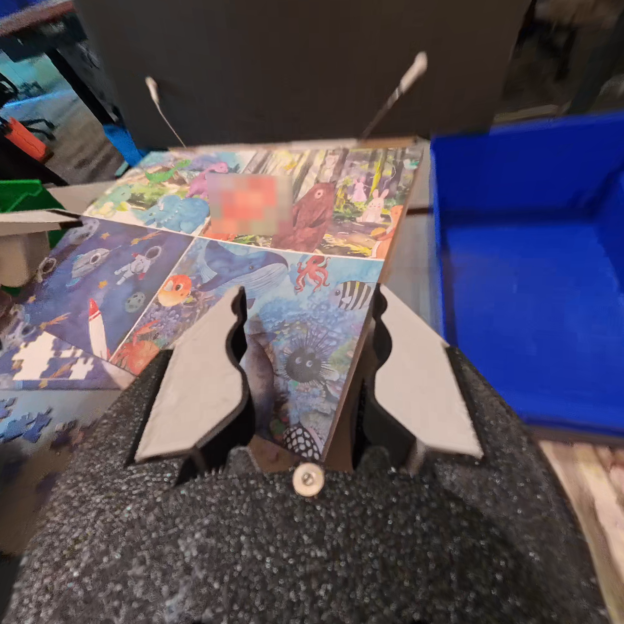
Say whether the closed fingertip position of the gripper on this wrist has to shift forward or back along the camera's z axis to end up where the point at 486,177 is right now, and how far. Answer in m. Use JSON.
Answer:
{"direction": "forward", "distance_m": 0.178}

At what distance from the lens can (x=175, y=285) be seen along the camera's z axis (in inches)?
7.41

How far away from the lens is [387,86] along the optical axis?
23.7 centimetres

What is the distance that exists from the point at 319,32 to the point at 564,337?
373 mm

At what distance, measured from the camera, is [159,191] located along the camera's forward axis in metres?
0.254

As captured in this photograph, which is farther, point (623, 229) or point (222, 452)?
point (623, 229)

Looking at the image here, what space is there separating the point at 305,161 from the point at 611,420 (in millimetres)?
314

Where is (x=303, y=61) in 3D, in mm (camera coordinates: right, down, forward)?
(-8, -237, 248)

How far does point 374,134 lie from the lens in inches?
10.35

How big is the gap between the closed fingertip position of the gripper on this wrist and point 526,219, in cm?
35.6

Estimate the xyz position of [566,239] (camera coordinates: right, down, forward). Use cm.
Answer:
(31.0, -8.8, 31.8)

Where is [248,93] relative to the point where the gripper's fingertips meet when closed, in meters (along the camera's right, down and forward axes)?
(-0.068, -0.220, 0.129)

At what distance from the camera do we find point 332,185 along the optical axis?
20.8 cm

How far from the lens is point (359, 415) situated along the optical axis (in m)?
0.273

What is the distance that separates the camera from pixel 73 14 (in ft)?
4.087

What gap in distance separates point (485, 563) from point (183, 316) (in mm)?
178

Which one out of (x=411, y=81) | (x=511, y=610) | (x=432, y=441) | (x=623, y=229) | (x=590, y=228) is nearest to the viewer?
(x=511, y=610)

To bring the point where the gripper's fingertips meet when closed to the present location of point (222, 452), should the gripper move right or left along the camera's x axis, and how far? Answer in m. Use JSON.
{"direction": "left", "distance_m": 0.022}

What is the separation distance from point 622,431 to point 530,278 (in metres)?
0.171

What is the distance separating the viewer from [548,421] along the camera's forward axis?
209mm

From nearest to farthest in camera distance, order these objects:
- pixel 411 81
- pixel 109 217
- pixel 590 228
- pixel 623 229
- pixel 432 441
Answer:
pixel 432 441
pixel 411 81
pixel 109 217
pixel 623 229
pixel 590 228

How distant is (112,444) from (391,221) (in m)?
0.176

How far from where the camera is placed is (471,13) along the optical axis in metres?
0.196

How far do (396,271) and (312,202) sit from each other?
0.190 m

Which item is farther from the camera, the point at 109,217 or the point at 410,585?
the point at 109,217

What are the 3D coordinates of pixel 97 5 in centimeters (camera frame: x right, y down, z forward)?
(-23.0, -32.9, 28.0)
